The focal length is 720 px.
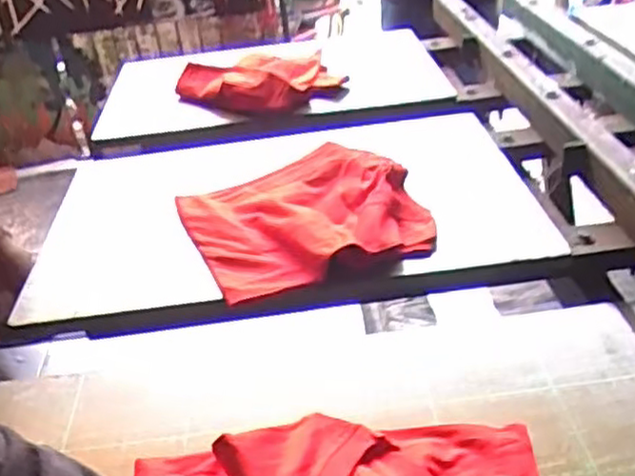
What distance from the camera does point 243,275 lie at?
745 mm

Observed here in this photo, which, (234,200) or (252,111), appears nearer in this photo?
(234,200)

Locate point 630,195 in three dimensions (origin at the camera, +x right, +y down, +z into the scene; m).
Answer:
(0.342, -0.046, 0.788)

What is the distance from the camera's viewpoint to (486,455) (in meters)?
0.528

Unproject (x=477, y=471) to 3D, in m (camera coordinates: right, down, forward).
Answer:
(0.116, 0.170, 0.521)

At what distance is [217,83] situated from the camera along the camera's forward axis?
1137 mm

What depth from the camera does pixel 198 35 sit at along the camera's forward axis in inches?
108.64

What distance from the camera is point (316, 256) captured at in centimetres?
73.9

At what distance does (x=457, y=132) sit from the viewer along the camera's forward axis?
1.110m

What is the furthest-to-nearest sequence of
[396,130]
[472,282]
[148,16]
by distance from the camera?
[148,16] > [396,130] > [472,282]

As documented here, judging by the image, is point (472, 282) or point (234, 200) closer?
point (472, 282)

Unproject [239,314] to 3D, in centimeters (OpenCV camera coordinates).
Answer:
(-8.4, 8.2, 76.9)

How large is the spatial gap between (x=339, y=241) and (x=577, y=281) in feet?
0.929

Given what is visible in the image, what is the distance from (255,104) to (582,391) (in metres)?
0.696

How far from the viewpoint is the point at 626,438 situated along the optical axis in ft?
1.758

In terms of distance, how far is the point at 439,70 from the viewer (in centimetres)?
149.6

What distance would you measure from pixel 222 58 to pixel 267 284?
0.692 m

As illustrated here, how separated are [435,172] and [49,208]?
6.547 ft

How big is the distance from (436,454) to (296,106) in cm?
69.3

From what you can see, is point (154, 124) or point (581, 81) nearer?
point (581, 81)

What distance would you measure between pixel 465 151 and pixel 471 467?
2.265 ft

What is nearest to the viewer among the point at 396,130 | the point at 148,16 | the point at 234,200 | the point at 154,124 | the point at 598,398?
the point at 598,398

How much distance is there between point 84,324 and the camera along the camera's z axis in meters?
0.729
